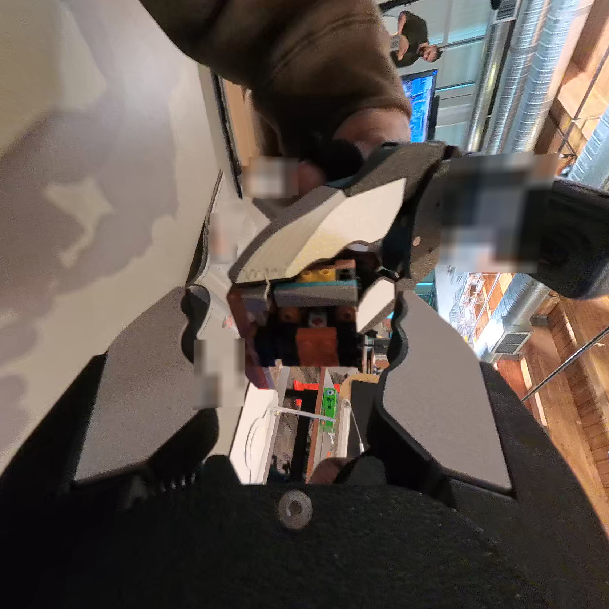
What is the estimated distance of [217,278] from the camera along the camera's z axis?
37.6 cm

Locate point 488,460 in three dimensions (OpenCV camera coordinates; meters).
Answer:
(0.039, 0.033, 0.063)

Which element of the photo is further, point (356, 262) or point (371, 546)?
point (356, 262)

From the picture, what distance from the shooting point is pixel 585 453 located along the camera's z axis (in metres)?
3.582

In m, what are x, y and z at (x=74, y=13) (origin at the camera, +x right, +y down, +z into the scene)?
(-0.175, -0.220, 0.216)

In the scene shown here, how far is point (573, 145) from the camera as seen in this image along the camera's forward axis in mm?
3658

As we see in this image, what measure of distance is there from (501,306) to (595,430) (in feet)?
5.546

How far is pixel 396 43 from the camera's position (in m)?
3.229

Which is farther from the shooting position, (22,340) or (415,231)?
(22,340)

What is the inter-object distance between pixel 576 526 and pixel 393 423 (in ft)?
0.111

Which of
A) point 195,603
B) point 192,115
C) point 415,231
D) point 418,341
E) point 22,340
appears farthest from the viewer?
point 192,115

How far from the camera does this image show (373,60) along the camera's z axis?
0.182 metres

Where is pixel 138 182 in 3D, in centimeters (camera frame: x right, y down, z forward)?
(-15.9, -11.7, 27.4)

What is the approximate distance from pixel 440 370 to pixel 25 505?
0.318 feet

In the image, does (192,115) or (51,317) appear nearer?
(51,317)

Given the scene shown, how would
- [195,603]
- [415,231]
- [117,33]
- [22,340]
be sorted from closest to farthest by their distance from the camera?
[195,603]
[415,231]
[22,340]
[117,33]

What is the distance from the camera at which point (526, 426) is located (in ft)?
0.233

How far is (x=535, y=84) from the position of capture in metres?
3.728

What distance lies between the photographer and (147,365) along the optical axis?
0.266ft

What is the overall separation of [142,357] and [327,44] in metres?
0.202

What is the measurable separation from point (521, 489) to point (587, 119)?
16.171 ft

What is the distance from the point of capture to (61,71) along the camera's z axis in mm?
206

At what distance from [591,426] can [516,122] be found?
4023mm
